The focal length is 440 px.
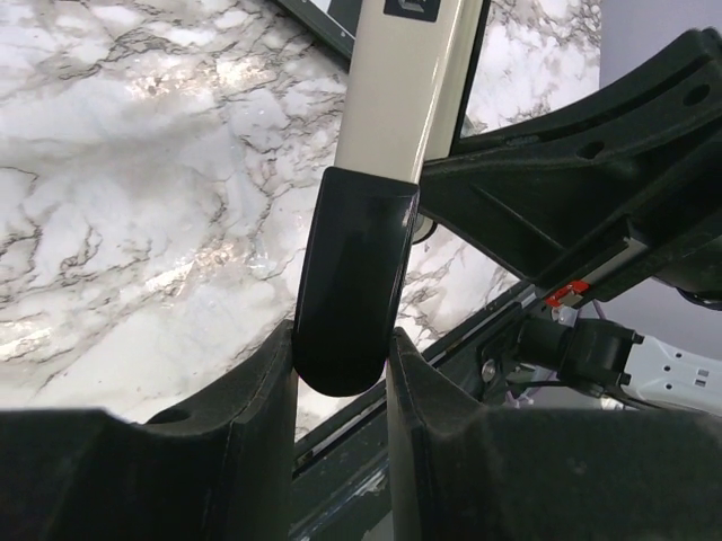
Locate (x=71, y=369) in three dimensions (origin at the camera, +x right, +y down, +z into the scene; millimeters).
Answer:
(-167, 53, 250)

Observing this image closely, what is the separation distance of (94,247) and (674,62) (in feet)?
0.925

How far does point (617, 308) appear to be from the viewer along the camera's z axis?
31.54 inches

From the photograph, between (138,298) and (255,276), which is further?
(255,276)

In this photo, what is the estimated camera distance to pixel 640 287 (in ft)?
2.499

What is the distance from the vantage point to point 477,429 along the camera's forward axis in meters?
0.035

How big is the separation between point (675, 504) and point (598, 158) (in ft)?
0.486

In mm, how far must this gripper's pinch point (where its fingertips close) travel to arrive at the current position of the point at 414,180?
60

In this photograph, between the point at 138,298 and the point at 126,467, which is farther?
the point at 138,298

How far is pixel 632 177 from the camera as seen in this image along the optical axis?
156 millimetres

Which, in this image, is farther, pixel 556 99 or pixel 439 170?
pixel 556 99

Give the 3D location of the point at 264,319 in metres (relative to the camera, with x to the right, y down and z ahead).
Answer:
(-0.075, 0.033, 0.331)

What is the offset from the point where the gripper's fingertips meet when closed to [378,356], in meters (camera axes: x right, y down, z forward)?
(0.010, 0.002, -0.034)

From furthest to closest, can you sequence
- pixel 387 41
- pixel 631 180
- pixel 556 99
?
1. pixel 556 99
2. pixel 631 180
3. pixel 387 41

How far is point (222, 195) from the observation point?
11.48 inches

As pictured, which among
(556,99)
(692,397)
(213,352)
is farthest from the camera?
(556,99)

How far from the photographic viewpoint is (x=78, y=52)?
0.225 m

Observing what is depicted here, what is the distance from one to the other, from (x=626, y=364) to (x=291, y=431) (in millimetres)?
487

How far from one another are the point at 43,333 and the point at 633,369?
0.527m

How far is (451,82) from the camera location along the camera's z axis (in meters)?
0.149

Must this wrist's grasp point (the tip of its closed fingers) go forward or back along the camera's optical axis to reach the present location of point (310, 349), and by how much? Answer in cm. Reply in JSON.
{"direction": "back", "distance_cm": 3.8}

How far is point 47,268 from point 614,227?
10.74 inches

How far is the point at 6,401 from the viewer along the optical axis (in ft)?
0.761

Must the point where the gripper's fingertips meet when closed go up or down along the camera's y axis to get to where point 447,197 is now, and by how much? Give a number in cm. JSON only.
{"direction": "up", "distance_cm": 5.2}

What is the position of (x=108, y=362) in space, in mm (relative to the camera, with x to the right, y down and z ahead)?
(-153, 52, 263)

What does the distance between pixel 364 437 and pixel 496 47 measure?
0.423 meters

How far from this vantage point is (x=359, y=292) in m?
0.110
